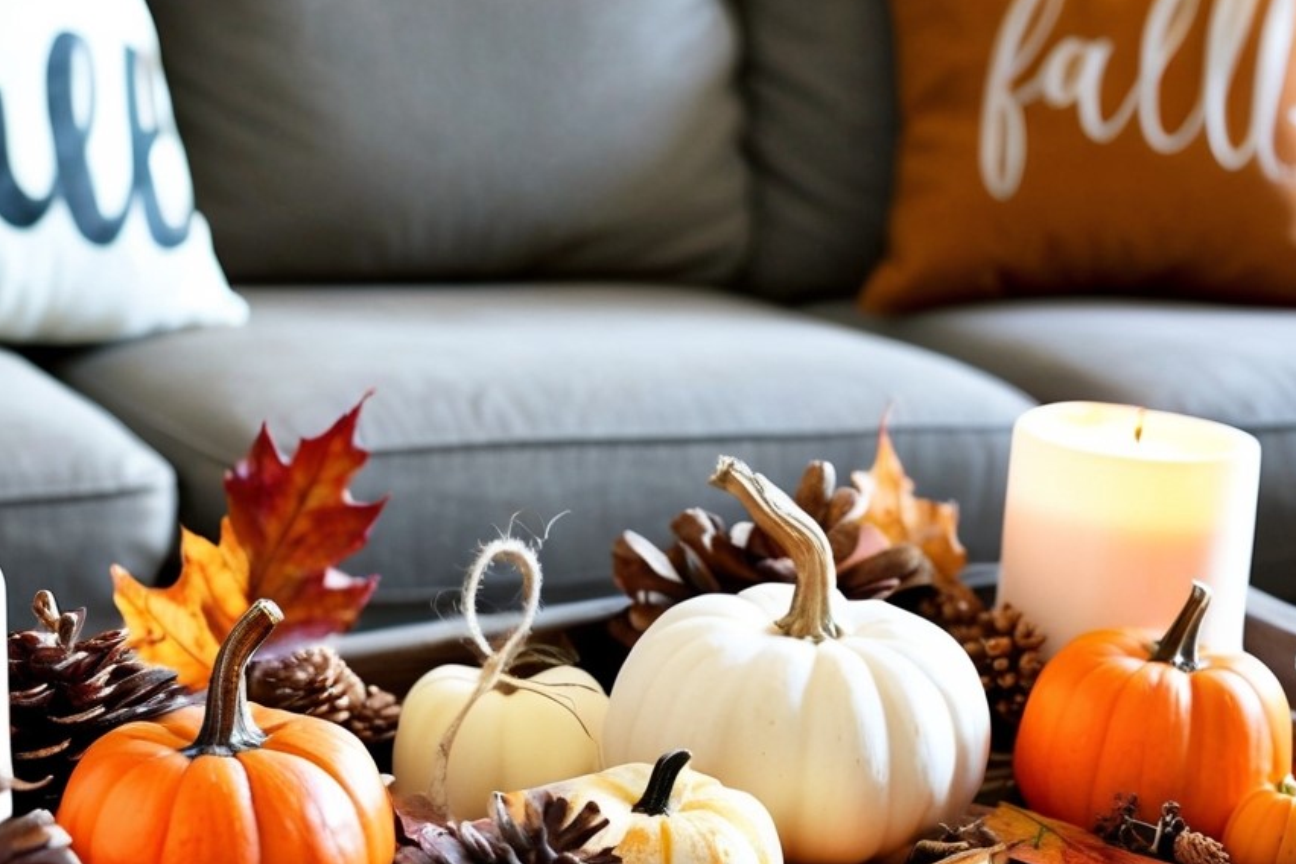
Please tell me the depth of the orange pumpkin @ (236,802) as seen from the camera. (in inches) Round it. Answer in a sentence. Looking through the camera, the orange pumpkin @ (236,802) is about 36 in away.
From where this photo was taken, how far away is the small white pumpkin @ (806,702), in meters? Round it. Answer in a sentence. The range from the camera to the small white pumpkin @ (806,702) is 1.01 m.
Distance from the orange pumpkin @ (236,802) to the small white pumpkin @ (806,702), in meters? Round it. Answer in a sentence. The segment joining the small white pumpkin @ (806,702) and the orange pumpkin @ (236,802) has a length of 0.19 m.
